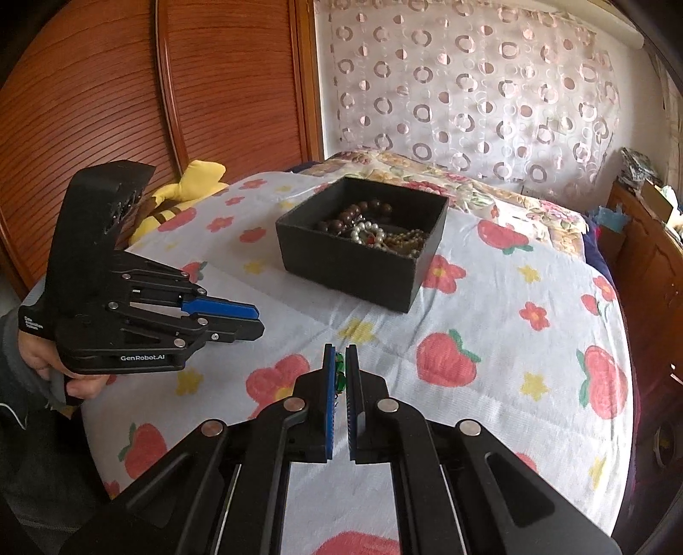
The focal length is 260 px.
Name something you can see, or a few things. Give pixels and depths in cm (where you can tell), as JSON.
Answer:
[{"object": "box", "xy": [354, 264], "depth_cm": 20.2}, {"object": "yellow plush toy", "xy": [191, 184], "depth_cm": 61.5}, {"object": "wooden panel wall", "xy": [128, 106]}, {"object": "green stones", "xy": [340, 371]}]

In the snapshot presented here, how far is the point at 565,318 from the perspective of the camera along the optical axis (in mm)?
189

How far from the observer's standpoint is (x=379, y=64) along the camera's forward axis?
1.446 metres

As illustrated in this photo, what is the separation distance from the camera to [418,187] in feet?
3.460

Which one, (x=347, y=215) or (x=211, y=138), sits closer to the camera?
(x=347, y=215)

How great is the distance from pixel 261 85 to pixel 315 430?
1248mm

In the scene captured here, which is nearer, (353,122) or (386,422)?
(386,422)

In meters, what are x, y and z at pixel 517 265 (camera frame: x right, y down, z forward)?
(0.201, -0.025, 0.249)

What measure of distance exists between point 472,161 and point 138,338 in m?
2.114

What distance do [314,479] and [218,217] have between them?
0.370 metres

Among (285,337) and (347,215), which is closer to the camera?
(285,337)

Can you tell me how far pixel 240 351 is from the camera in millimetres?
192

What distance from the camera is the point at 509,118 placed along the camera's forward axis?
4.109ft

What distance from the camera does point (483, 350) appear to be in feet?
0.585

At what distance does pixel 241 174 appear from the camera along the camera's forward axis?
38.77 inches

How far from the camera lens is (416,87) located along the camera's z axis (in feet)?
4.775

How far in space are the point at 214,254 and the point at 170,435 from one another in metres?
0.215

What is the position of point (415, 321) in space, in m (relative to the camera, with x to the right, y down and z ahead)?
(0.060, 0.027, 0.204)
